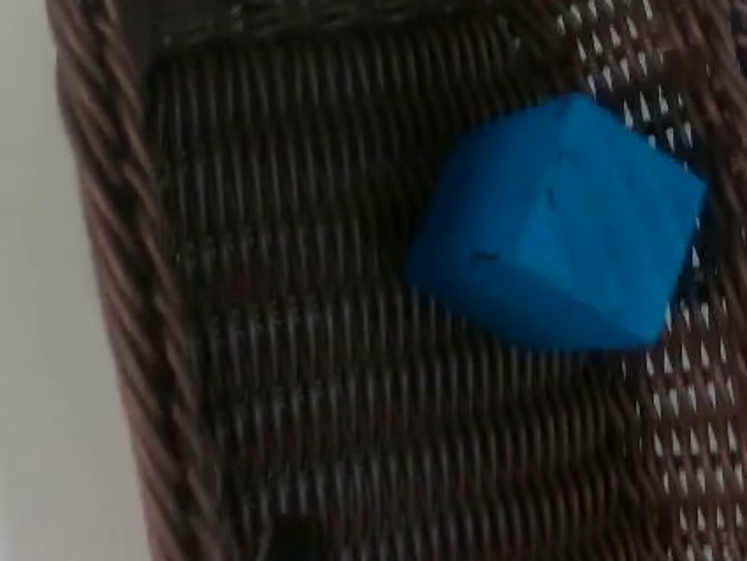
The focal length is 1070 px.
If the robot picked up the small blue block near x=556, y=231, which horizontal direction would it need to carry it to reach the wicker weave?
Left.

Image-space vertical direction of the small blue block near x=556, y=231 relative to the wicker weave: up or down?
Down.

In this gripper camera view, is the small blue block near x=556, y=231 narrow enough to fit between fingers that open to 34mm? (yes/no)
No.

